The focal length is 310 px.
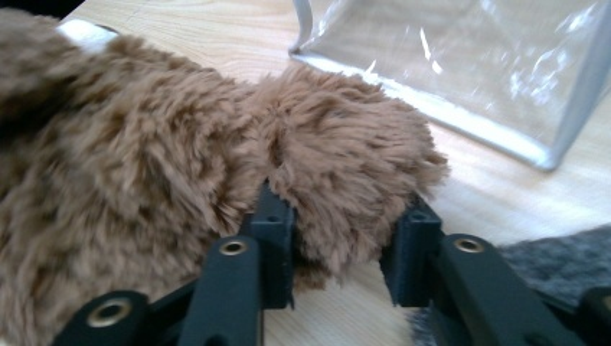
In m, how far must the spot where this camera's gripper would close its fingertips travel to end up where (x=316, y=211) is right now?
0.032

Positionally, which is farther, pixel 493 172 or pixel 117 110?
pixel 493 172

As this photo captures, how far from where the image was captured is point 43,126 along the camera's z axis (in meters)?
0.100

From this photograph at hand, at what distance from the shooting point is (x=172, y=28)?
358mm

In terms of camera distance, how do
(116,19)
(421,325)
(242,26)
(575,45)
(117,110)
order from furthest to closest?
(116,19)
(242,26)
(575,45)
(421,325)
(117,110)

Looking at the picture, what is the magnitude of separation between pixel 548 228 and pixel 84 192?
0.191 metres

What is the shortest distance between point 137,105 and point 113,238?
0.139 feet

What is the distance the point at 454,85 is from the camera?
203mm

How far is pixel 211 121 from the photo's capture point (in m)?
0.098

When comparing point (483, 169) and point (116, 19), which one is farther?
point (116, 19)

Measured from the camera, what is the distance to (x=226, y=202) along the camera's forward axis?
9.4cm

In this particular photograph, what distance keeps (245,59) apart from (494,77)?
200mm

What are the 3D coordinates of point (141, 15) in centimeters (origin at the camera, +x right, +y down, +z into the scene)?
(-20.9, -20.3, 40.0)

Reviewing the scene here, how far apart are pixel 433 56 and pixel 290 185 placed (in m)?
0.186

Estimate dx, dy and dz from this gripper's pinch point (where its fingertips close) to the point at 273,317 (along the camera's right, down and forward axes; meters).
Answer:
(-0.026, 0.069, 0.051)

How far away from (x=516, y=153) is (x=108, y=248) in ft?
0.627

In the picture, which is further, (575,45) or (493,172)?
(575,45)

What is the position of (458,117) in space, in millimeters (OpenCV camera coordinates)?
(93, -33, 189)

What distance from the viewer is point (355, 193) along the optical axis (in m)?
0.080

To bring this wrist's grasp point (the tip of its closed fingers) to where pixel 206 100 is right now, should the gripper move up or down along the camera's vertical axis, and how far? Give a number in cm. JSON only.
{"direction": "up", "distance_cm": 3.1}

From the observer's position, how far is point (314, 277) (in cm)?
8.8

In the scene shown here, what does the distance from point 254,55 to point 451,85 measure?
17.1 centimetres

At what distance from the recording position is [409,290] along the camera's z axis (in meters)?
0.078

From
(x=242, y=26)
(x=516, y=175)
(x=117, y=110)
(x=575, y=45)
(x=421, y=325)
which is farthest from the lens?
(x=242, y=26)

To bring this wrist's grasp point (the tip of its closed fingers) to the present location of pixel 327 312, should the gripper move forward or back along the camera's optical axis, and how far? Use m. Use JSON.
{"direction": "forward", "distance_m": 0.045}

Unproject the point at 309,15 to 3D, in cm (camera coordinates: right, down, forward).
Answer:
(0.3, -10.7, 21.1)

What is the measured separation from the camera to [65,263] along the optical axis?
3.54 inches
